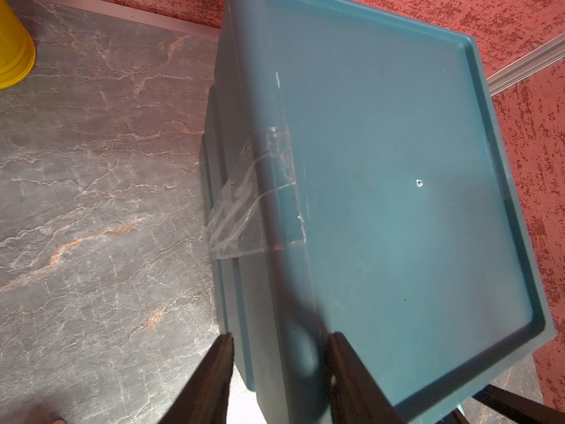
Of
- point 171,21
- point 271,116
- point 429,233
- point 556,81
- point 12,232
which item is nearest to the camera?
point 271,116

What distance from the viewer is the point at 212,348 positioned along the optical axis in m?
0.084

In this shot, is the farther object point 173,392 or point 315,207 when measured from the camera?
point 173,392

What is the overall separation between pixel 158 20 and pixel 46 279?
32.6 cm

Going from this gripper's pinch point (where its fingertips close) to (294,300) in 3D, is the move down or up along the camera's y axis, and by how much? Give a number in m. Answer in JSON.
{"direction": "up", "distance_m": 0.018}

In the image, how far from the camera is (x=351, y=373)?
2.82 inches

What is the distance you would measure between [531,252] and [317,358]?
17.3cm

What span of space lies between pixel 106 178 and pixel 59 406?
0.694 feet

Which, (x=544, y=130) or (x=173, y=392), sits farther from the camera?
(x=544, y=130)

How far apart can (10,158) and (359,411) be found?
0.357 meters

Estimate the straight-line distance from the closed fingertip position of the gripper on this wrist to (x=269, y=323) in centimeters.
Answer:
0.8

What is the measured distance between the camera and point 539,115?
538 mm

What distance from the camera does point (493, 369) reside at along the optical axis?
12.9cm

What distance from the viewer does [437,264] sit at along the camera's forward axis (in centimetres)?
13.0

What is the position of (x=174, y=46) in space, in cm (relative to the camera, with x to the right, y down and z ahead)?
(-14.8, -21.1, 32.0)

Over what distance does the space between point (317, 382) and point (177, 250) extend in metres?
0.240

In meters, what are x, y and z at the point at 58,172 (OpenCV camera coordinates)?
(-0.239, -0.039, 0.249)

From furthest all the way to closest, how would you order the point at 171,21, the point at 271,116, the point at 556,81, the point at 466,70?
1. the point at 556,81
2. the point at 171,21
3. the point at 466,70
4. the point at 271,116

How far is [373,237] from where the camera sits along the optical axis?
11.6 cm

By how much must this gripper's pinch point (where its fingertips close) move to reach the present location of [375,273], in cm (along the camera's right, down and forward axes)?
(4.5, -2.2, 1.7)

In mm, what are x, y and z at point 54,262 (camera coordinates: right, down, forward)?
(-231, 48, 237)

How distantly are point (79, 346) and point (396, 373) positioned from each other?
0.289 meters

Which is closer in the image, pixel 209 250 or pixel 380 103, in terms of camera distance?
pixel 380 103

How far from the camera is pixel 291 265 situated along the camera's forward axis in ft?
0.301

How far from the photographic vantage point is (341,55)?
0.127m

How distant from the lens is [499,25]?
0.439m

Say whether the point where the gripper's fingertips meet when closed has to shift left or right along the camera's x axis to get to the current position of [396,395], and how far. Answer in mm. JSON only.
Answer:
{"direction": "right", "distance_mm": 52}
